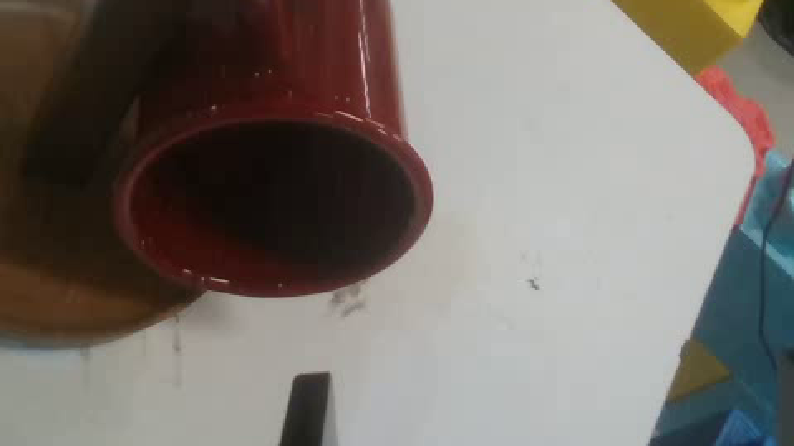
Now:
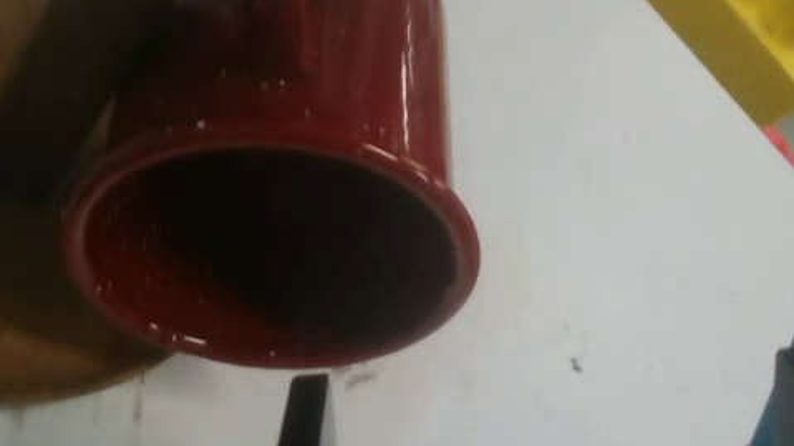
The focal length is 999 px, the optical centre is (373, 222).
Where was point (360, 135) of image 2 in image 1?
[332, 105]
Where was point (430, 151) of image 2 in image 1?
[387, 112]
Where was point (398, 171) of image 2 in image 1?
[363, 129]
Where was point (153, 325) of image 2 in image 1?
[186, 270]
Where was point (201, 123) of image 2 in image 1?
[213, 107]
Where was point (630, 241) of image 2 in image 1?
[574, 178]
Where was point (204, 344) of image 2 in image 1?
[227, 282]
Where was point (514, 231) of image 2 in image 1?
[472, 177]
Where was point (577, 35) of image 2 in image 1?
[515, 4]
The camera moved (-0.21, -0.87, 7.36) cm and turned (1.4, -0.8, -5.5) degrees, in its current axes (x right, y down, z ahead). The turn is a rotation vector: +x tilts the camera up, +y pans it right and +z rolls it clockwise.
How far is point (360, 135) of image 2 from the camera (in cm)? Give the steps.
Same point in image 1: (332, 105)
Lens distortion: small
Without the rotation = (332, 105) rotated by (-1.4, 0.8, 5.5) degrees = (356, 127)
Shift in y = 127 - 135 = -8 px, too small to triangulate
Depth by eye ≈ 21.1 cm
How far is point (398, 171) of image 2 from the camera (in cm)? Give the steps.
Same point in image 1: (363, 129)
Lens distortion: small
Without the rotation = (363, 129) rotated by (-1.4, 0.8, 5.5) degrees = (385, 154)
Shift in y = 154 - 171 = -17 px
Pixels from centre = 154 - 222 = -68 px
Depth = (focal length * move down - pixels from centre * move ahead) / shift = (999 * (-0.87) - (-68) * 7.36) / (-17) = (-869.13 - (-500.48)) / (-17) = -368.65 / (-17) = 21.7 cm
